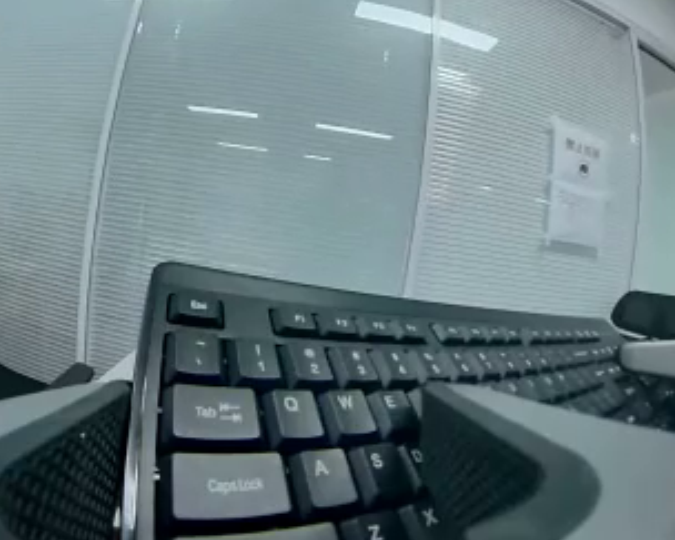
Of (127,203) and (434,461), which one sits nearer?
(434,461)

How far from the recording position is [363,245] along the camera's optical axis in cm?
107.7

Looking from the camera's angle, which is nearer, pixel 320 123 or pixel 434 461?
pixel 434 461

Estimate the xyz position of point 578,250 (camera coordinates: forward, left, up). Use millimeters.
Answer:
(1223, -955, 57)

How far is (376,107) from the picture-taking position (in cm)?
102.4

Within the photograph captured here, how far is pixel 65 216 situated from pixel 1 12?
39.52 inches

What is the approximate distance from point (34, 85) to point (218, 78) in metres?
0.729

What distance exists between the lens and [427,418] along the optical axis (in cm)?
8.9

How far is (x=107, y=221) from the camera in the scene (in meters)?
0.927

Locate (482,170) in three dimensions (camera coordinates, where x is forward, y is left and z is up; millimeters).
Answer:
(1112, -513, 334)

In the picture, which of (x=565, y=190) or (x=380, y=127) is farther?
(x=565, y=190)

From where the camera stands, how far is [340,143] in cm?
102.1

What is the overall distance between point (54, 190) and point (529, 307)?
1.760 m

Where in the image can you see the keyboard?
(365, 396)

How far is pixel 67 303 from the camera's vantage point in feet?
3.051

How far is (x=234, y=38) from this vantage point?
91.3 centimetres

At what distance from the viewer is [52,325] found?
92.8 centimetres

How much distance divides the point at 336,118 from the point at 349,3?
1.455ft
